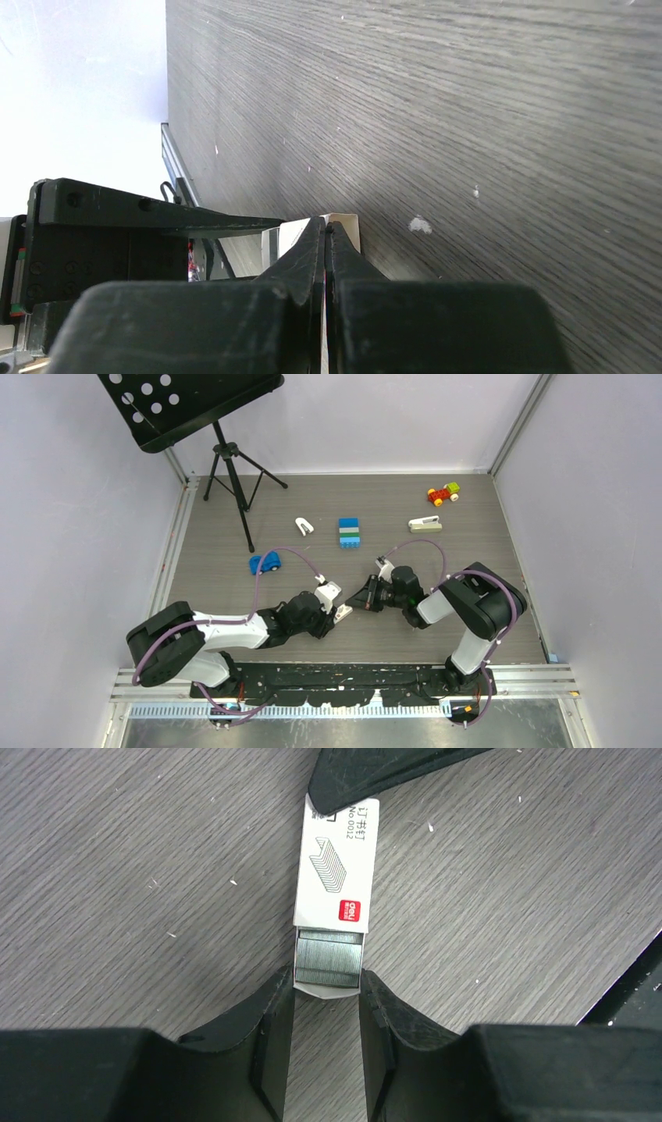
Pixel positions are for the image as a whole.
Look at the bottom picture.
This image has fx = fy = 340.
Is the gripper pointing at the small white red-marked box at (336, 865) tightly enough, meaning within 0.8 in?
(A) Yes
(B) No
(B)
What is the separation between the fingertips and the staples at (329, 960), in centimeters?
1.6 cm
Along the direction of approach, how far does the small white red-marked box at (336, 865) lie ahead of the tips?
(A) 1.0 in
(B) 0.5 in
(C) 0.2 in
(A)
